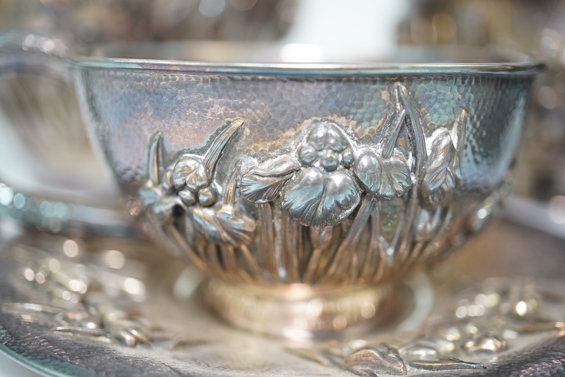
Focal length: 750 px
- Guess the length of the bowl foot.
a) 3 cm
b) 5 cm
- b)
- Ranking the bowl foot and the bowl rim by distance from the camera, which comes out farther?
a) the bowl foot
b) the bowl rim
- a)
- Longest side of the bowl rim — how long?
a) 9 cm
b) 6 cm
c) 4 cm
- a)
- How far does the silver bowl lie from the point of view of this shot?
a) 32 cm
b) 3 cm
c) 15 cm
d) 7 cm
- c)
